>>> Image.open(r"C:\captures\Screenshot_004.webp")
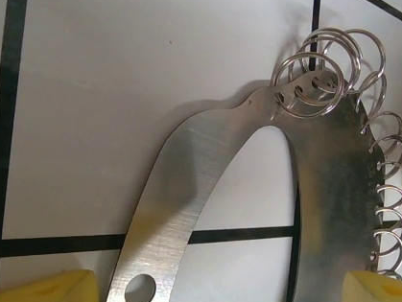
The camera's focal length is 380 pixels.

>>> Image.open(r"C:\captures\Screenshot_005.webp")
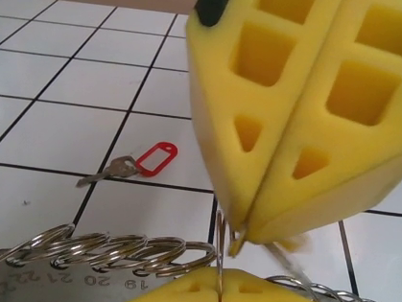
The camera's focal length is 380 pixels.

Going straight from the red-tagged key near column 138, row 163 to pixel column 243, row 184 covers 27.6 cm.
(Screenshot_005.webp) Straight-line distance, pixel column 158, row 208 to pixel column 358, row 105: 24.0 cm.
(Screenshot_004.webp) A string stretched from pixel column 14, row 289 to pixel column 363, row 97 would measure 14.7 cm.
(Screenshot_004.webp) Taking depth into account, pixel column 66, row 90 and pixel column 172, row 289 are 6.3 cm apart.
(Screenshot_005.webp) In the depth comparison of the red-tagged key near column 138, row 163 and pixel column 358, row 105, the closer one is pixel column 358, row 105.
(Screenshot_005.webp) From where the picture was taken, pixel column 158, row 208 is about 29.7 cm away.
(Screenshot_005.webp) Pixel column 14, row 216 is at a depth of 28.2 cm.
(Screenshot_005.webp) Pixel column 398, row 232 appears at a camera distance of 29.1 cm.
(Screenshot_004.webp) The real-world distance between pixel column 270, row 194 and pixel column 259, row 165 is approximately 1.2 cm.
